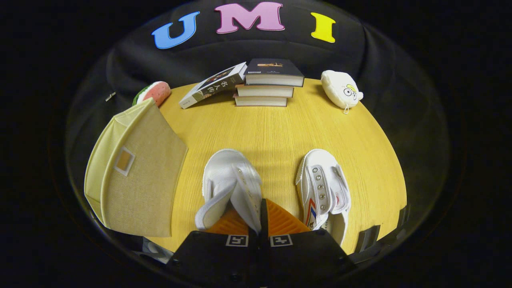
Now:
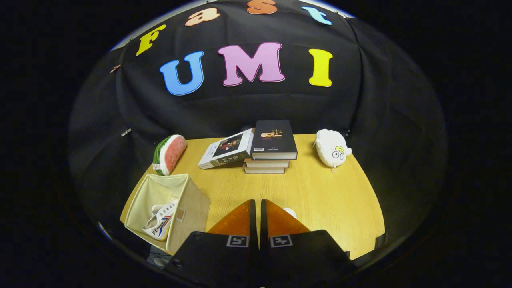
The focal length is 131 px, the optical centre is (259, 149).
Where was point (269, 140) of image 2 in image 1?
[266, 67]
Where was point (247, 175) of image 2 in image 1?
[238, 108]
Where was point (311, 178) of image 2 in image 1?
[321, 115]
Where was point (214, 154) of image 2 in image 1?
[199, 88]
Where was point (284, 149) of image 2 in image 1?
[286, 74]
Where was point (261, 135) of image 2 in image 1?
[257, 65]
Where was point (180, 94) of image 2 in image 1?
[168, 46]
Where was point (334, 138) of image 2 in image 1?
[343, 78]
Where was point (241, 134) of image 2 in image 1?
[232, 67]
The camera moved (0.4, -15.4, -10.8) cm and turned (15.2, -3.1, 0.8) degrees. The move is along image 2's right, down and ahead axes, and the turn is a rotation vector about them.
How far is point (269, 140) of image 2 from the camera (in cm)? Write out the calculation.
In image 1: (266, 67)
Lens distortion: too large to triangulate
Depth: about 51.4 cm
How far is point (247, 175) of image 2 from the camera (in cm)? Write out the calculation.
In image 1: (238, 108)
Lens distortion: too large to triangulate
Depth: about 52.1 cm
